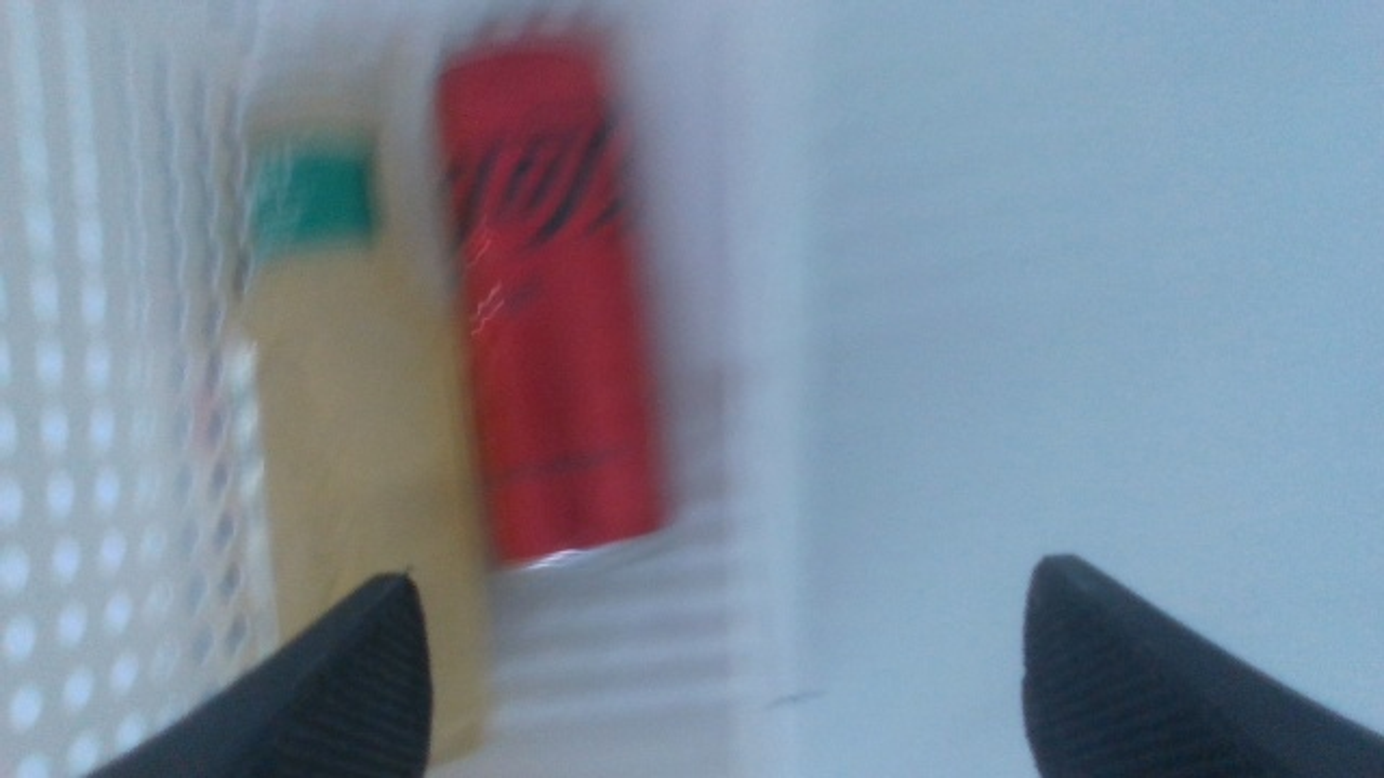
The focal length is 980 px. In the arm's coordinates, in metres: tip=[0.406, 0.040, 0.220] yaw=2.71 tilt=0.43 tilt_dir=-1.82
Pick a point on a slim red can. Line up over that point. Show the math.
Slim red can: pixel (548, 303)
Where the gripper would land: (768, 503)
Offset right in the picture ~ -0.054 m
Offset up in the picture ~ 0.061 m
Picture right, in the arm's axes = (cos(yaw), sin(yaw)) = (cos(2.71), sin(2.71)) = (-0.908, 0.418)
Picture up, in the arm's axes = (-sin(yaw), cos(yaw)) = (-0.418, -0.908)
Move = offset right * picture right + offset up * picture up = -0.054 * (-0.908, 0.418) + 0.061 * (-0.418, -0.908) = (0.024, -0.078) m
New position = tip + move = (0.406, 0.040) + (0.024, -0.078) = (0.430, -0.038) m
Length of the move = sqrt(0.024**2 + (-0.078)**2) = 0.082 m
Lined up already (within 0.02 m)? 0.082 >= 0.02, so no
